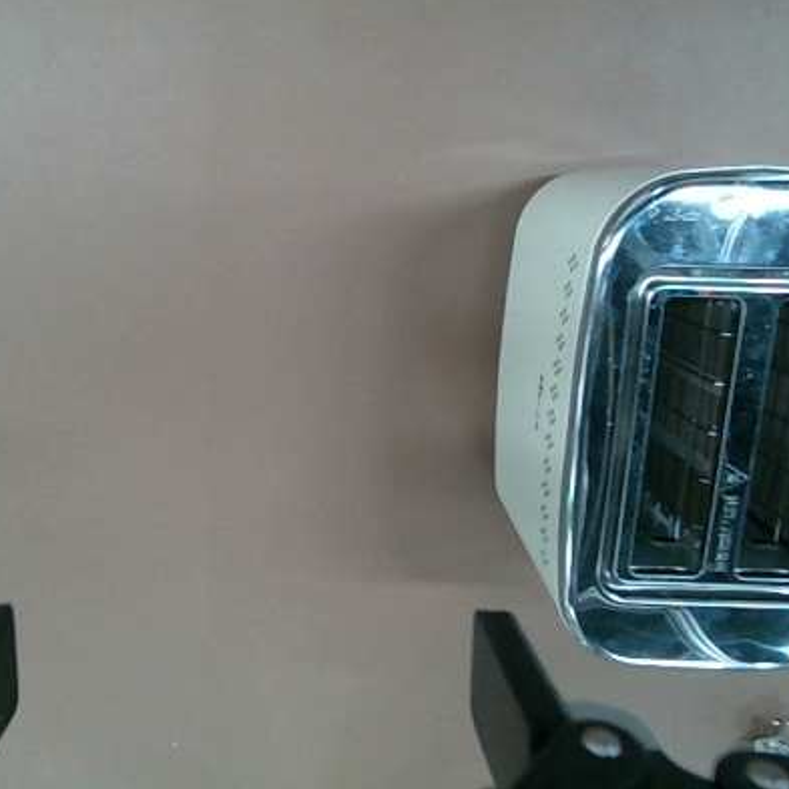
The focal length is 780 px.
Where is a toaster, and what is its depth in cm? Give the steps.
Location: (709, 326)
Opposite edges: (677, 665), (727, 170)
Size in the image = √((727 - 677)² + (665 - 170)²) = 498 px
Real size ≈ 24.2 cm
Distance from the camera = focal length · real size / size in the image = 780 · 24.2 / 498 = 37.9 cm
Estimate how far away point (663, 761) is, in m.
0.108
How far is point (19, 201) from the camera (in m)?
0.523
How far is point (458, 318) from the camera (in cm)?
53.3
